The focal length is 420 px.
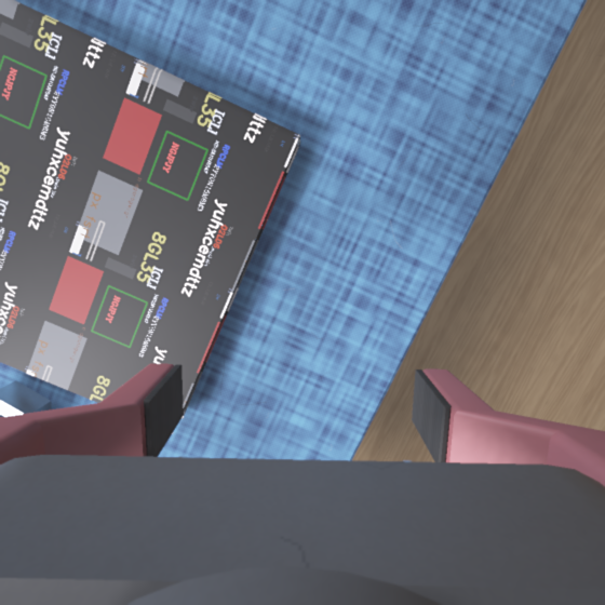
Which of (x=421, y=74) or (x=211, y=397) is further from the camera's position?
(x=211, y=397)

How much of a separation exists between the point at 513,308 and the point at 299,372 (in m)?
1.091

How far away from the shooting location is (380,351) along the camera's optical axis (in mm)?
232

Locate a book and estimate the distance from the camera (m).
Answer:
(120, 209), 0.201 m

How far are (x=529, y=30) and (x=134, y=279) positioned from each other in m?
0.231

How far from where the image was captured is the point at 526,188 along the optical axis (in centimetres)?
110.3

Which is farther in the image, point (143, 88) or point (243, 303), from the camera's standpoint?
point (243, 303)

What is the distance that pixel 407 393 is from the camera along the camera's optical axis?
1.196 metres

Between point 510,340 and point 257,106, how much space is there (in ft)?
3.779

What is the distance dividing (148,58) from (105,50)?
0.023m

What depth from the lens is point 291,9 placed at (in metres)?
0.204

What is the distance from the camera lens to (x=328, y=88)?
210 mm

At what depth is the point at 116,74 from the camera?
19.2 centimetres

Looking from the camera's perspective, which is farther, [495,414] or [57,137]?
[57,137]

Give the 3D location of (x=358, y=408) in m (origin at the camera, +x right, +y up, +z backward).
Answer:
(0.032, -0.061, -0.237)

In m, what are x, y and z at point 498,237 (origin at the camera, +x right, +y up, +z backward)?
(0.529, 0.176, -1.123)

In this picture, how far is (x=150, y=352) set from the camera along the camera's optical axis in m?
0.213

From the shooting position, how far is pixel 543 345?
3.840 ft
